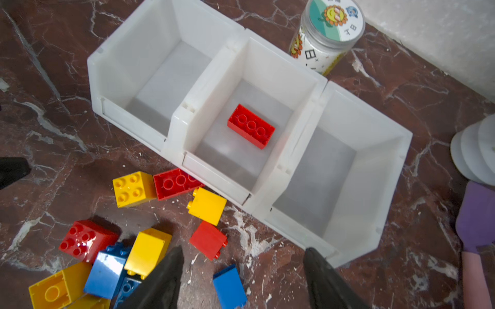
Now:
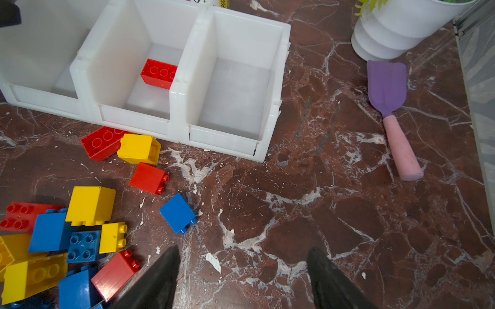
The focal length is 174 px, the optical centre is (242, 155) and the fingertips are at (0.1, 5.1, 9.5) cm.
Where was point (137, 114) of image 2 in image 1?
[220, 174]
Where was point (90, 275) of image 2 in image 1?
out of view
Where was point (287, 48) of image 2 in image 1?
[402, 161]
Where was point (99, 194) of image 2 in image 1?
[162, 248]
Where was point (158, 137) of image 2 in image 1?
[232, 203]
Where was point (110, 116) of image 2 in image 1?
[190, 164]
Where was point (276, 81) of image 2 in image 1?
[384, 203]
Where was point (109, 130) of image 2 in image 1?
[182, 174]
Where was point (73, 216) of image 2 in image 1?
[131, 265]
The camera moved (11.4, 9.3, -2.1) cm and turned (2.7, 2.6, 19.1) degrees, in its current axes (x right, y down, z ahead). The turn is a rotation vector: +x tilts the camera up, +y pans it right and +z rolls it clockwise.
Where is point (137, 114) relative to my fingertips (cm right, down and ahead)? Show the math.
Same point in image 1: (220, 174)
Lens distortion: small
Without the rotation = (220, 174) rotated by (-2.7, -2.6, -19.1) degrees = (221, 190)
Disparity in x = 221 - 137 = 84 px
Pixels from centre = 221 - 242 = -21 px
Depth = (focal length · move right - pixels from centre · move ahead) / disparity = (174 · 11.4 - (-21) · (-2.1)) / 84 = (1983.6 - 44.1) / 84 = 1939.5 / 84 = 23.1 cm
Right of the camera ≈ -13.9 cm
Down from the camera ≈ -5.1 cm
Offset = (right, down, depth) - fingertips = (-13.9, -5.1, 23.1) - (0.1, 5.1, 9.5) = (-14.0, -10.2, 13.6) cm
Is that point where the fingertips would close? no
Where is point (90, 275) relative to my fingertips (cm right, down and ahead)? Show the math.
Same point in image 1: out of view, so can't triangulate
Depth ≈ 20.5 cm
Right of the camera ≈ -17.9 cm
Down from the camera ≈ 13.3 cm
Offset = (right, down, depth) - fingertips = (-17.9, 13.3, 20.5) - (0.1, 5.1, 9.5) = (-18.0, 8.2, 11.0) cm
Is that point where the fingertips would close? no
